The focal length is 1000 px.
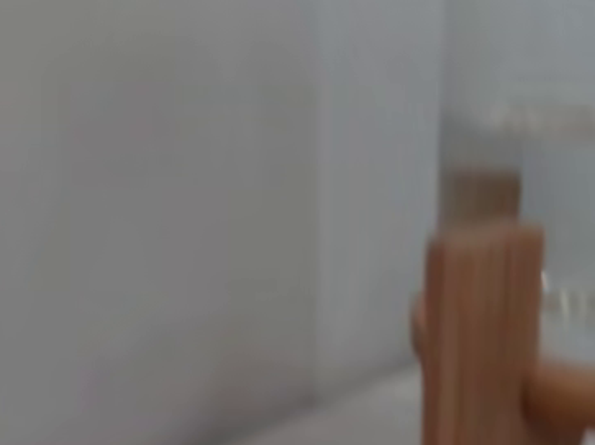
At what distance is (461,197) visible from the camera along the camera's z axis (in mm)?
323

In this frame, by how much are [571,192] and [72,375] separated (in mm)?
228

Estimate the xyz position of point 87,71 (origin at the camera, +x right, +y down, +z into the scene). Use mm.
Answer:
(-83, -60, 397)

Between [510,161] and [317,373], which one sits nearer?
[510,161]

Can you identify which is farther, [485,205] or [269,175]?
[269,175]

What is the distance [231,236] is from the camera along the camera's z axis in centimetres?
47.5

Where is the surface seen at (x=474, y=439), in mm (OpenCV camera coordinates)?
(49, 60, 274)

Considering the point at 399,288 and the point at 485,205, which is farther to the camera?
the point at 399,288

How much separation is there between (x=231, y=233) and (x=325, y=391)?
0.122m

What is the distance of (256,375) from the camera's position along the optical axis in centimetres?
50.3

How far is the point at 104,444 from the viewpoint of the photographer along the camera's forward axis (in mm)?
435

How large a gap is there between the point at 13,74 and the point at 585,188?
21.0cm

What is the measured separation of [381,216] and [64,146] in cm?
21.8

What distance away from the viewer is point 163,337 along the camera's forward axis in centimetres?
45.2

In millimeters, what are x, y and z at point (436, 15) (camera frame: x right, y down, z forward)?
(78, -116, 570)

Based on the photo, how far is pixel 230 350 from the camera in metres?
0.486

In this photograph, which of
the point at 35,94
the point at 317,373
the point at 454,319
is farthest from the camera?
the point at 317,373

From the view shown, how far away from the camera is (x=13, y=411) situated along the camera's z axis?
397 millimetres

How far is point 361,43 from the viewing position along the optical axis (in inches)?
20.60

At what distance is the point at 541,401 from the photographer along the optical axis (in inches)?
10.94

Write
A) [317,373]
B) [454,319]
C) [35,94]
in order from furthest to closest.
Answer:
1. [317,373]
2. [35,94]
3. [454,319]

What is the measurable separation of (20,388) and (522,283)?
8.58 inches

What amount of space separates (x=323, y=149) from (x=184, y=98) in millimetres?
100
